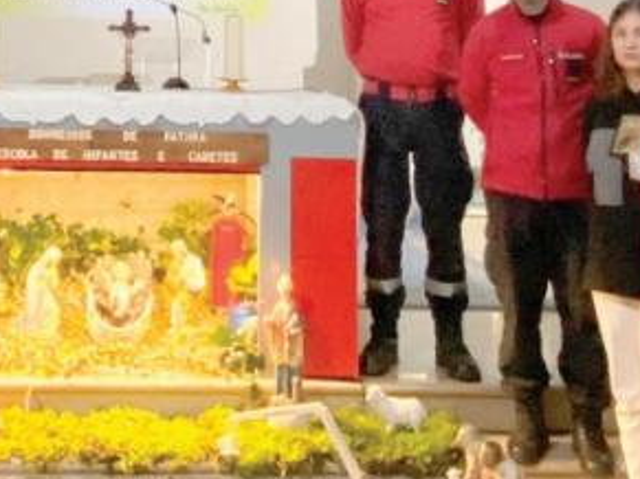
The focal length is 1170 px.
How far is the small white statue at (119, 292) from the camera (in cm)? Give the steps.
Opposite edges: (124, 254), (124, 342)
Real size ≈ 30.8 cm
Apparent size = 342 − 254 = 88 px
Distance = focal length × real size ÷ apparent size = 1170 × 30.8 ÷ 88 = 409.5 cm
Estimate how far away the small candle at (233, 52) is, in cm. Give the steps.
Opposite edges: (233, 15), (233, 89)
Real size ≈ 29.0 cm
Apparent size = 89 − 15 = 74 px
Distance = focal length × real size ÷ apparent size = 1170 × 29.0 ÷ 74 = 458.5 cm
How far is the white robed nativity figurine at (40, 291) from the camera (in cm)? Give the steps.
Opposite edges: (50, 245), (39, 338)
Real size ≈ 32.2 cm
Apparent size = √((50 − 39)² + (338 − 245)²) = 94 px
Distance = focal length × real size ÷ apparent size = 1170 × 32.2 ÷ 94 = 400.8 cm
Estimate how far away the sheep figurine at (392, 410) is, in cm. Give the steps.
Opposite edges: (363, 397), (427, 417)
Real size ≈ 20.8 cm
Apparent size = √((427 − 363)² + (417 − 397)²) = 67 px
Distance = focal length × real size ÷ apparent size = 1170 × 20.8 ÷ 67 = 363.2 cm
